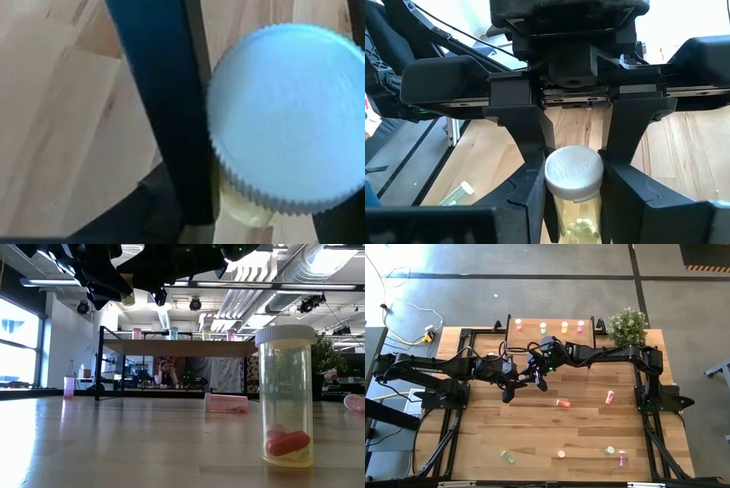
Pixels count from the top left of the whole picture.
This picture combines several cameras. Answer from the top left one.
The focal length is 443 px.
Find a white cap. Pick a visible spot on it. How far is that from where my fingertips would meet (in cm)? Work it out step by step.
Where the fingertips would meet: at (269, 153), depth ≈ 11.0 cm
White cap: at (299, 116), depth ≈ 6.8 cm
Forward = object depth - fingertip depth = 6.8 - 11.0 = -4.2 cm
Right of the fingertips ≈ 0.1 cm
Down from the fingertips ≈ -1.3 cm
Distance = sqrt(forward^2 + right^2 + down^2) = sqrt((-4.2)^2 + 0.1^2 + (-1.3)^2) = 4.4 cm
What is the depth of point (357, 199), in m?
0.07
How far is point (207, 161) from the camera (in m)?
0.07
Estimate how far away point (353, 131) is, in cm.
6.8
